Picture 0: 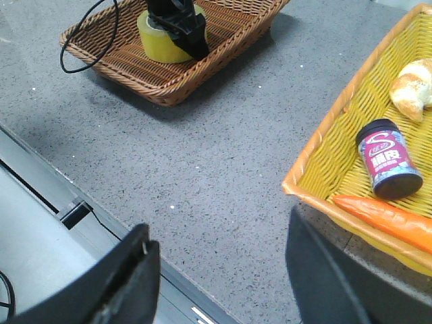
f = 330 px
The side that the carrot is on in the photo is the right.
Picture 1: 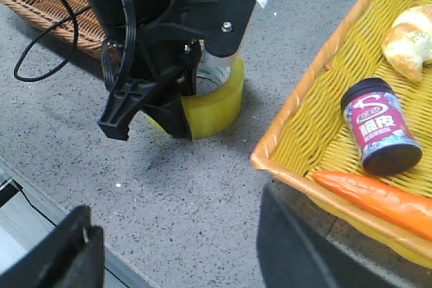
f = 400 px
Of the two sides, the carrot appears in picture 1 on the right.
